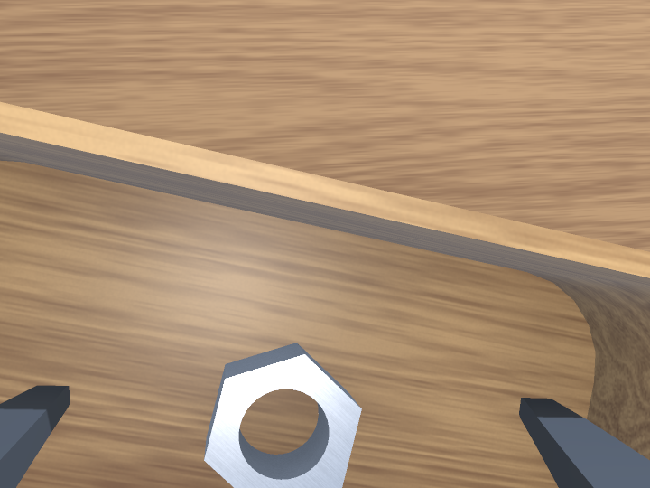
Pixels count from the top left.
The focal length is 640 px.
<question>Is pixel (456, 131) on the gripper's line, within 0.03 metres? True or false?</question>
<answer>False.</answer>
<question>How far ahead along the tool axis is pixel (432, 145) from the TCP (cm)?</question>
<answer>About 6.7 centimetres.</answer>
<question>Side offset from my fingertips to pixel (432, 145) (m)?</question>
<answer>0.042 metres right.</answer>
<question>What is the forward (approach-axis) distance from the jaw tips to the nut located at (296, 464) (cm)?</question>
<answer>About 2.4 centimetres.</answer>
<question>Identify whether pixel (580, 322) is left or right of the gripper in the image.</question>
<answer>Right.</answer>
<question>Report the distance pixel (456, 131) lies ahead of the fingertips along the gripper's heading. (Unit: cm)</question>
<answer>About 6.9 centimetres.</answer>
